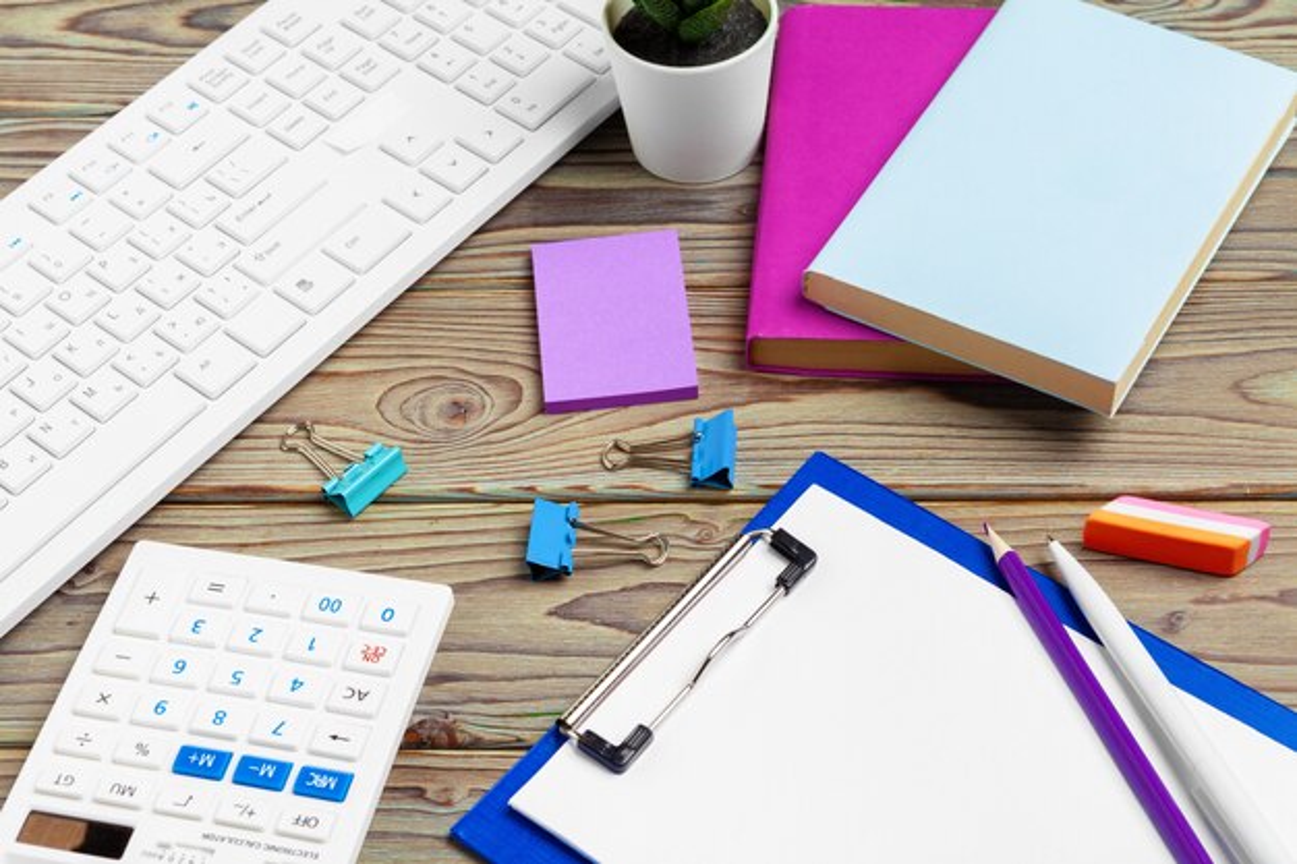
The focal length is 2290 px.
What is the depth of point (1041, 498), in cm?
73.1
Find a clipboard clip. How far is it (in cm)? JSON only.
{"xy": [661, 628], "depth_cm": 69.8}
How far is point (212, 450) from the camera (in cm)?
75.5
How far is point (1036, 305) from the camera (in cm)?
73.6
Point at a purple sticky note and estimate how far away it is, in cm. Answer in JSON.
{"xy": [614, 322], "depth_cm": 77.3}
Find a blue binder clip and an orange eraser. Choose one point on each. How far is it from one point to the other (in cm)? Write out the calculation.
Blue binder clip: pixel (564, 541), depth ≈ 72.3 cm
Orange eraser: pixel (1175, 535), depth ≈ 70.2 cm
Offset across the image ≈ 18.8 cm
Depth offset = 72.3 - 70.2 = 2.1 cm
Straight-line distance = sqrt(offset across the image^2 + depth offset^2) = sqrt(18.8^2 + 2.1^2) = 18.9 cm
